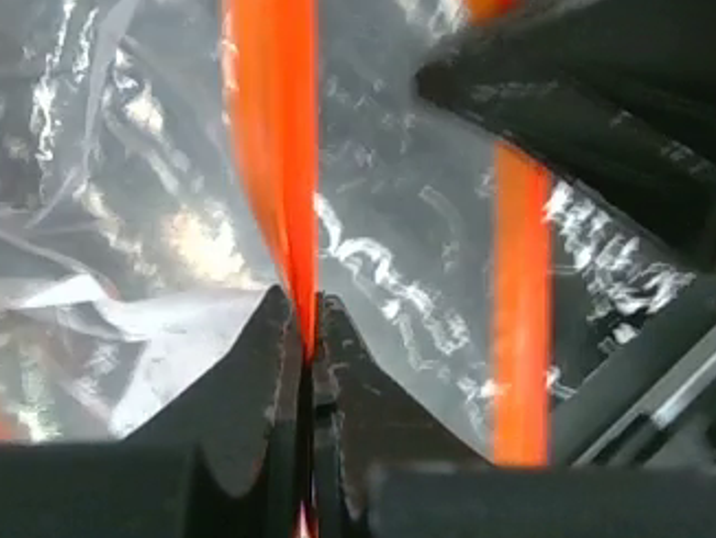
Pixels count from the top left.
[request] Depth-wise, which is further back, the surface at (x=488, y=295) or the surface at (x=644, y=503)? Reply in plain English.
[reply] The surface at (x=488, y=295), by depth.
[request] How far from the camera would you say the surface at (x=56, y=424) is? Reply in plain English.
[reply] Close to 39.4 centimetres.
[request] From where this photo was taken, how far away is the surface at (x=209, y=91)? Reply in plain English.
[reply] Around 40.4 centimetres.
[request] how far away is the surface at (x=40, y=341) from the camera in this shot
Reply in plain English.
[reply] It's 38.8 centimetres away.
